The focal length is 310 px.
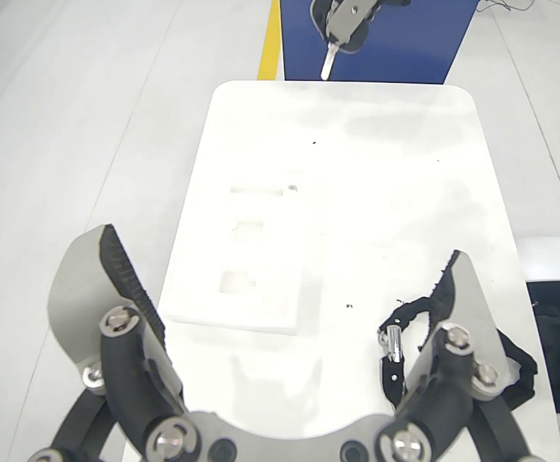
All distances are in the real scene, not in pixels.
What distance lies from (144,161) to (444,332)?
1557 mm

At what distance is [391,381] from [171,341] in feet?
1.066

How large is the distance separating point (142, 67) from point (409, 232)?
1839 millimetres

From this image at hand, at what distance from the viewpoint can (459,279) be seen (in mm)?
103

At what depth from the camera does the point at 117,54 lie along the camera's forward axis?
183.3 centimetres

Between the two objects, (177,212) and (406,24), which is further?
(177,212)

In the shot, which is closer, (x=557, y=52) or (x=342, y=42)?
(x=342, y=42)

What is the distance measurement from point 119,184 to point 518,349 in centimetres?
148.3

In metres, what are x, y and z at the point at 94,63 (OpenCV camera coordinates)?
(-1.088, -0.980, 1.806)

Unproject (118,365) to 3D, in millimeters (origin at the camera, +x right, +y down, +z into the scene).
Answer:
(-39, 32, 73)

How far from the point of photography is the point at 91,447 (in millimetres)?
72

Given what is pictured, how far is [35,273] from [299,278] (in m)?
1.256

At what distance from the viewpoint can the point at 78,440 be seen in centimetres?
7.1

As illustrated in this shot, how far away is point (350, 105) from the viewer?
2.273 feet

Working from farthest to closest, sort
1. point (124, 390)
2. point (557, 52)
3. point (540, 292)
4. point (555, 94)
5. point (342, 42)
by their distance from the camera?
1. point (557, 52)
2. point (555, 94)
3. point (540, 292)
4. point (342, 42)
5. point (124, 390)

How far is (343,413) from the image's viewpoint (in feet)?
1.359

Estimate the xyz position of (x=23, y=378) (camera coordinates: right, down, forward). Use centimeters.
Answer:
(-89.9, 51.3, 104.5)

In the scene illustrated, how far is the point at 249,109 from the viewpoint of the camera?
27.76 inches

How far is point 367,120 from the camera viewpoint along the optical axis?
670 millimetres

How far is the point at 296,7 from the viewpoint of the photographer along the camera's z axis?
67.5 centimetres

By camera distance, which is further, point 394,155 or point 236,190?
point 394,155

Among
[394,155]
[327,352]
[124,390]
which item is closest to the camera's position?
[124,390]

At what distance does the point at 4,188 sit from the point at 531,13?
3.173m
